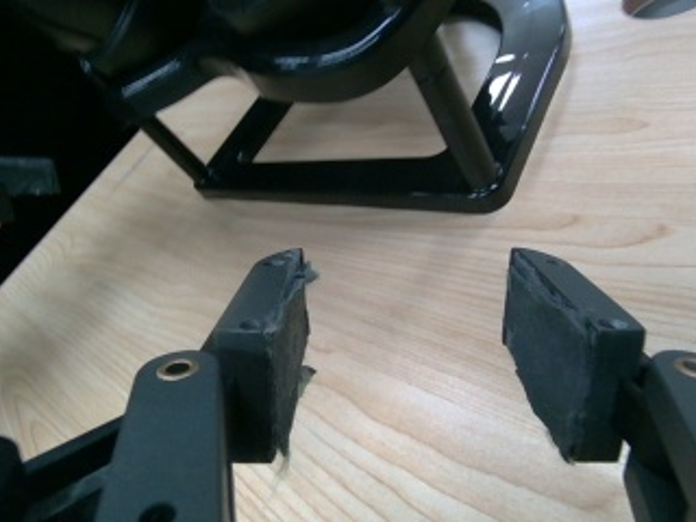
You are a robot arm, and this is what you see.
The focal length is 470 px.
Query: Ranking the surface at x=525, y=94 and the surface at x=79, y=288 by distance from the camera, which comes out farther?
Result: The surface at x=79, y=288, it's more distant.
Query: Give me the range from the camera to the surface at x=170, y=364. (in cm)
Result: The camera is 7.2 cm from the surface at x=170, y=364.
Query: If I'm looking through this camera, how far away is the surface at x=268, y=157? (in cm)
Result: Maybe 37.5 cm.
